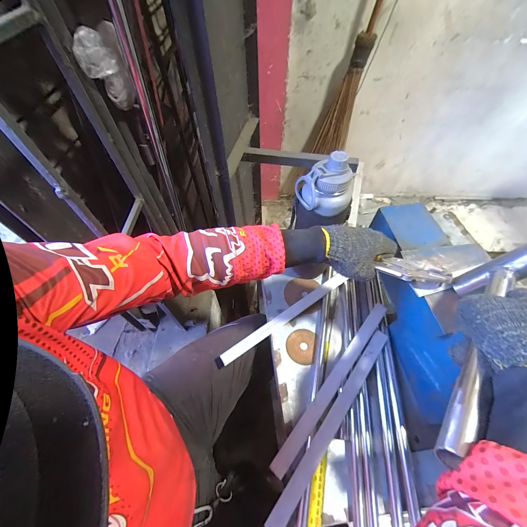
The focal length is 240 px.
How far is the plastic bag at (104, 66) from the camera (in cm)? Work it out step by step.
Endpoints: (97, 25), (127, 111)
Real span ≈ 12.1 cm
Apparent span = √((127 - 97)² + (111 - 25)²) = 91 px
Distance from the camera = focal length × real span / apparent span = 240 × 12.1 / 91 = 31.9 cm
